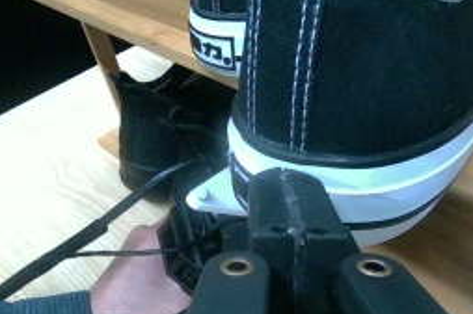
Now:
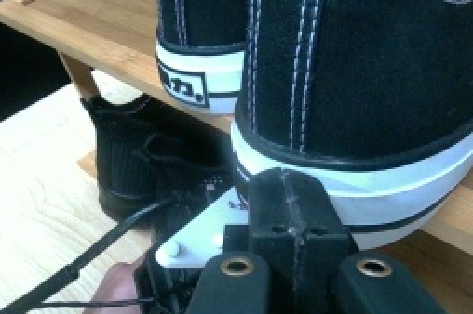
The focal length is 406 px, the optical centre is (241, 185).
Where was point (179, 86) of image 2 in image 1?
[209, 50]
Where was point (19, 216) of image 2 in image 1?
[42, 188]
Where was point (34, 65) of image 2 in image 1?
[55, 51]
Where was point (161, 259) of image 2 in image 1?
[191, 202]
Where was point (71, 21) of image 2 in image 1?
out of view
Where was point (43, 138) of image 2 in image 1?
[64, 118]
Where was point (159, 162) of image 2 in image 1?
[182, 130]
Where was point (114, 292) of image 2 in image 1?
[138, 248]
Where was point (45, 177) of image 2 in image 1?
[67, 154]
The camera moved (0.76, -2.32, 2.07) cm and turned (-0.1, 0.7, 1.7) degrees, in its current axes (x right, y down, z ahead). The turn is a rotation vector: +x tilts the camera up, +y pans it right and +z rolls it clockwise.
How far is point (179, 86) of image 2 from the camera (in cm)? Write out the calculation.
Match in image 1: (209, 50)
Lens distortion: small
With the camera's turn undone = (209, 50) rotated by (0.1, -0.7, -1.7) degrees = (200, 50)
Parallax in y = 50 - 86 = -36 px
Pixels from centre = 50 - 185 = -135 px
Depth = (focal length * move down - pixels from centre * move ahead) / parallax = (406 * (-2.32) - (-135) * 2.07) / (-36) = (-941.92 - (-279.45)) / (-36) = -662.47 / (-36) = 18.4 cm
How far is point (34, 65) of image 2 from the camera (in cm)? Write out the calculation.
Match in image 1: (55, 51)
Lens distortion: small
With the camera's turn undone = (55, 51) rotated by (0.1, -0.7, -1.7) degrees = (45, 55)
Parallax in x = 45 - 34 = 11 px
Pixels from centre = 45 - 241 = -196 px
Depth = (focal length * move right - pixels from centre * move ahead) / parallax = (406 * 0.76 - (-196) * 2.07) / 11 = (308.56 - (-405.72)) / 11 = 714.28 / 11 = 64.9 cm
